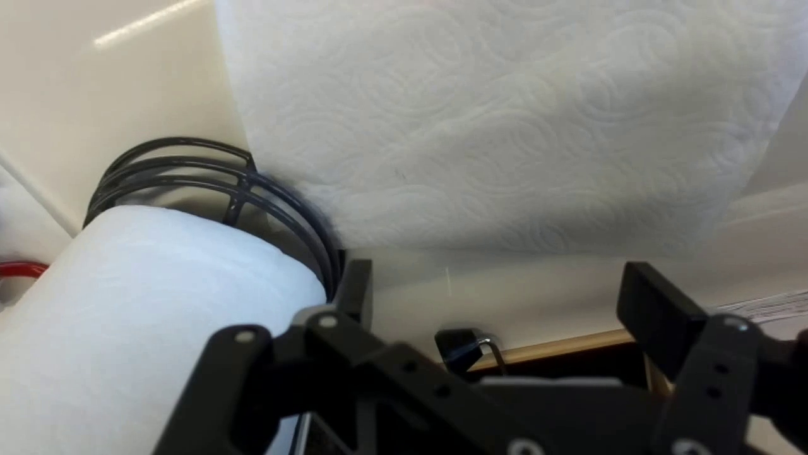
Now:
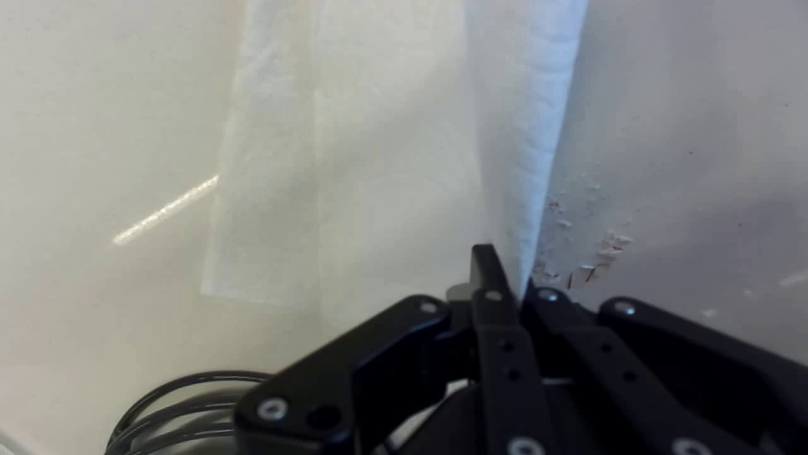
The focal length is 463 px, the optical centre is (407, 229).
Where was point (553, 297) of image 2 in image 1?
on the gripper
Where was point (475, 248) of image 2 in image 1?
moved
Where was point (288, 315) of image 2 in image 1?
[261, 98]
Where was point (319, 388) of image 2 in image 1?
on the gripper
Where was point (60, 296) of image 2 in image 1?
[55, 39]
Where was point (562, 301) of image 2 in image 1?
on the gripper
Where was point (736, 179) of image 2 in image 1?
[671, 43]
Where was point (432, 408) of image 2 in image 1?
on the gripper
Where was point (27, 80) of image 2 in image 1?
out of view
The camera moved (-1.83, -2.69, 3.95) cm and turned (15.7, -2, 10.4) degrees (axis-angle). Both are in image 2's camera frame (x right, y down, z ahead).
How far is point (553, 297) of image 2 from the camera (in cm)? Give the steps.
Same point in image 1: it moves with the camera, so can't triangulate
Depth: about 12.6 cm
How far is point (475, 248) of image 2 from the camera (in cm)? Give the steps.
Same point in image 1: it moved, so can't triangulate
Depth: about 16.3 cm
